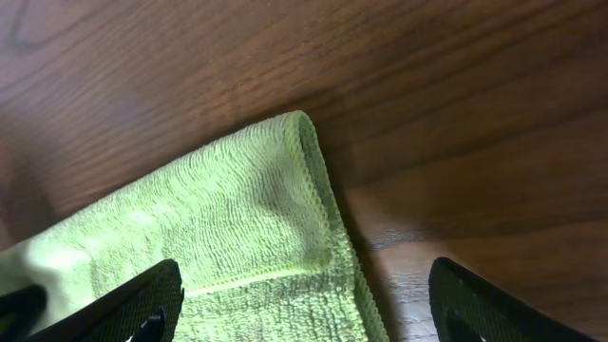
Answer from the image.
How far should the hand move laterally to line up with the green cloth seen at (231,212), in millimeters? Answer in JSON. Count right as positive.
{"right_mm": -31}
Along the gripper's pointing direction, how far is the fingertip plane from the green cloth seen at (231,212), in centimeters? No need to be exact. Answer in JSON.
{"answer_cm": 4}
